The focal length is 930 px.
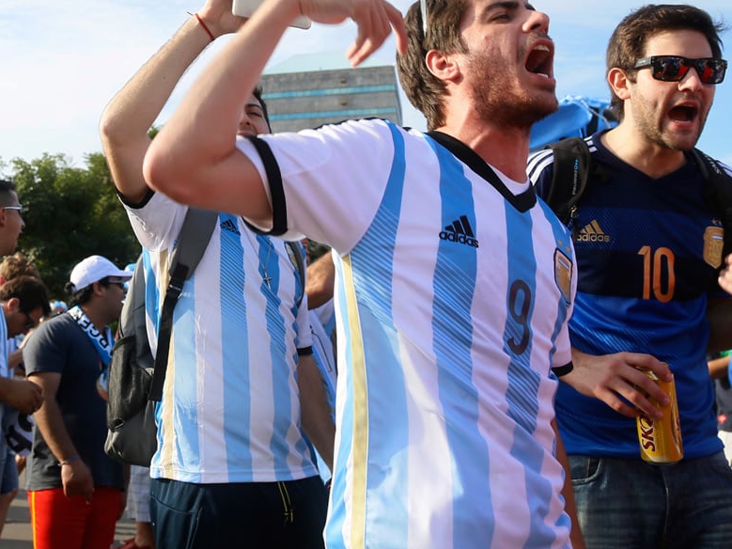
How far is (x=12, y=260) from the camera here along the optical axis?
7326mm

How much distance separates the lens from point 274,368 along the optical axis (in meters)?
3.25

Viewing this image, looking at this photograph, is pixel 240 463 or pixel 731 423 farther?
pixel 731 423

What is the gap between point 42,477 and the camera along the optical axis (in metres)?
5.38

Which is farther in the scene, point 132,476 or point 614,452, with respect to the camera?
point 132,476

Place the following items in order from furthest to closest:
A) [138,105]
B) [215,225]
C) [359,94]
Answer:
[359,94], [215,225], [138,105]

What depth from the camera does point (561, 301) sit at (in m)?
2.33

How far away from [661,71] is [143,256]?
194 cm

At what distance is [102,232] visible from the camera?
35395 mm

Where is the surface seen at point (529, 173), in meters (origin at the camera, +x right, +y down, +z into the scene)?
(0.56, -0.35, 3.19)

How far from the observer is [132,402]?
3209 millimetres

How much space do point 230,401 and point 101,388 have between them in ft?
9.89

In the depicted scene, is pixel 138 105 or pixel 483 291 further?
pixel 138 105

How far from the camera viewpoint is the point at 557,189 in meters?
3.15

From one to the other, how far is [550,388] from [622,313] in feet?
3.23

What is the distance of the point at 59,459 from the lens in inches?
206

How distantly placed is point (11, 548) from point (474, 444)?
7712 millimetres

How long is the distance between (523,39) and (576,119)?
3.95 meters

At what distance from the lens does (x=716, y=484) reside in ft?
10.0

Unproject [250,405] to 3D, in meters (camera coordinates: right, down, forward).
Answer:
(-0.39, 0.44, 3.15)

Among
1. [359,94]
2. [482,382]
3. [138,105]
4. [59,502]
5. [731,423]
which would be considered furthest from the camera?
[359,94]

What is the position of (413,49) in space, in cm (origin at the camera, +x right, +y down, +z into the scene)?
(13, -60, 249)

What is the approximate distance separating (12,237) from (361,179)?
392cm
